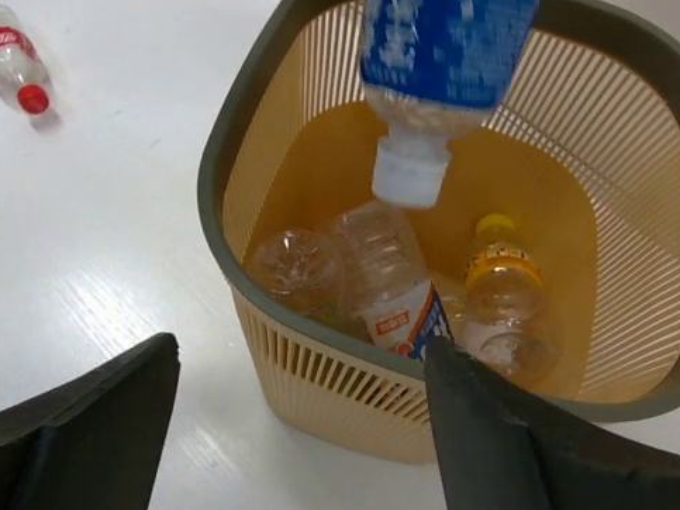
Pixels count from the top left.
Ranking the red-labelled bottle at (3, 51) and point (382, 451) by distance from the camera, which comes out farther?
The red-labelled bottle at (3, 51)
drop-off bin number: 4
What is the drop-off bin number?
The drop-off bin number is 4.
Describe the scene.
A beige slatted bin with a dark rim stands on a shiny white surface, with several clear plastic bottles inside it. A blue-labelled bottle with a white cap is upside down at the bin's opening, and a red-capped bottle lies outside to the left. Two dark gripper fingers reach in from the bottom edge.
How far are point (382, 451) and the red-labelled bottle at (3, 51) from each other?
56.6 cm
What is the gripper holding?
The gripper doesn't appear to be holding anything between its open black jaws.
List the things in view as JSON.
["beige slatted bin", "blue-labelled bottle with white cap", "yellow-capped bottle", "red-capped bottle", "other clear plastic bottles", "black gripper fingers"]
